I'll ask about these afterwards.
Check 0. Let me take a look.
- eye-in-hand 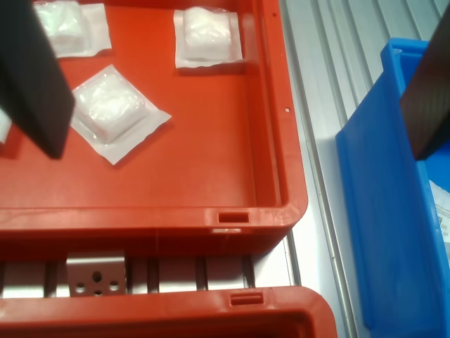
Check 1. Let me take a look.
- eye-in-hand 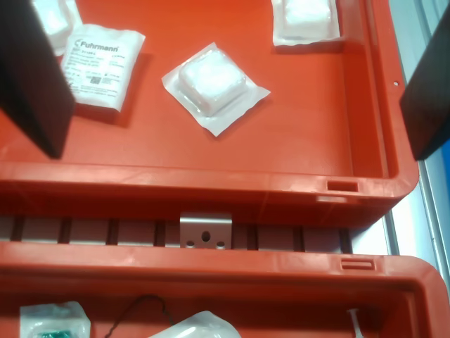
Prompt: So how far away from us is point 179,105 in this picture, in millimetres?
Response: 418

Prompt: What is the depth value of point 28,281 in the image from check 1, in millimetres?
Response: 303

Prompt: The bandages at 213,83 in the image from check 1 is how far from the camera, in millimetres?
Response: 400

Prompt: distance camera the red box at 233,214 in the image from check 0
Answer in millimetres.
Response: 301

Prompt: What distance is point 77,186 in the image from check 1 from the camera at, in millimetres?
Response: 303

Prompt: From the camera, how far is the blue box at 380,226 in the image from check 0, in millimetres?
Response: 343

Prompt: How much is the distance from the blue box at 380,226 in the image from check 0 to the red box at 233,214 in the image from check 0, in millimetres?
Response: 126

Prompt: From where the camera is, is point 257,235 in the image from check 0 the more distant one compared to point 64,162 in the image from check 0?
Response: no

